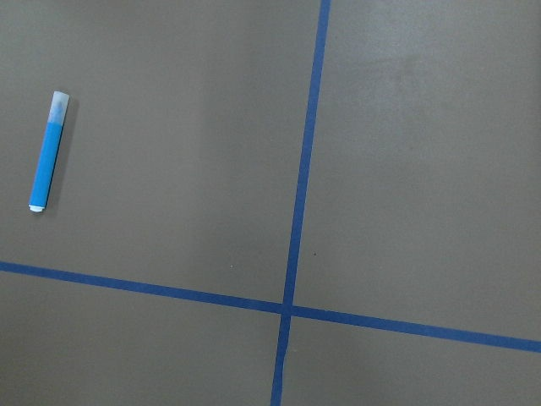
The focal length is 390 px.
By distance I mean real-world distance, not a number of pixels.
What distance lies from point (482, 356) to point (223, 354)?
0.242m

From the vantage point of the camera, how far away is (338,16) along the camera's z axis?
0.402 meters

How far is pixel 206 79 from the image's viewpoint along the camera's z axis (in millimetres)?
417

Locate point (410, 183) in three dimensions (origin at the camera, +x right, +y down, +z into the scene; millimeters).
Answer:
(135, -18, 376)

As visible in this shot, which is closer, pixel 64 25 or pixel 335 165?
pixel 335 165

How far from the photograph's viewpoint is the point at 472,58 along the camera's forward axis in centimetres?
37.8

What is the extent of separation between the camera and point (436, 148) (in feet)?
1.233

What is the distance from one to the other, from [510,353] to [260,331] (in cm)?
22.8

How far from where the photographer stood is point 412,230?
1.221 ft

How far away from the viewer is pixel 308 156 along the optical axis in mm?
393

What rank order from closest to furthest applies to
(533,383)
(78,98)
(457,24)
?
(533,383), (457,24), (78,98)

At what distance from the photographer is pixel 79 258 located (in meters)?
0.419

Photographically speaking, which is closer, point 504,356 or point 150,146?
point 504,356

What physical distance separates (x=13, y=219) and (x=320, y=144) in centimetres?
34.9

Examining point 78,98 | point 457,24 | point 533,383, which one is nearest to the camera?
point 533,383

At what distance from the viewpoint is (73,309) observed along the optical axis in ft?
1.362

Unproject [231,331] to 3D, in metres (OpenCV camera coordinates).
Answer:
(-0.039, 0.129, 0.389)

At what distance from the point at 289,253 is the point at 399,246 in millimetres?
106

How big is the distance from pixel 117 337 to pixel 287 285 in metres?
0.187

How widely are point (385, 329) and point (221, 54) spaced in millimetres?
324

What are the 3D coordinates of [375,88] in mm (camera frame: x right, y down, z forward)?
(105, -113, 390)

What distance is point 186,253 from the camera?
1.320 ft

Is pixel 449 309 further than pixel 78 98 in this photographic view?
No
